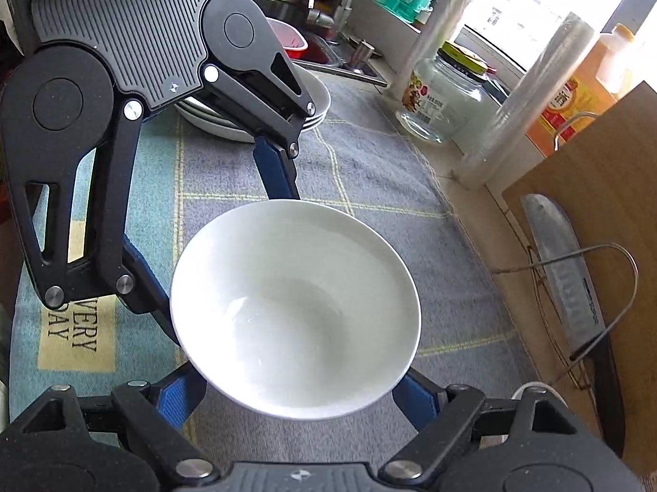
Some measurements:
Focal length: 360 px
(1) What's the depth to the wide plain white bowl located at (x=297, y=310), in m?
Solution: ~0.170 meters
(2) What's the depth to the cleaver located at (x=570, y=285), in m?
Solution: ~0.274 meters
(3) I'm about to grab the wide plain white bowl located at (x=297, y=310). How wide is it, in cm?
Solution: ~10.0 centimeters
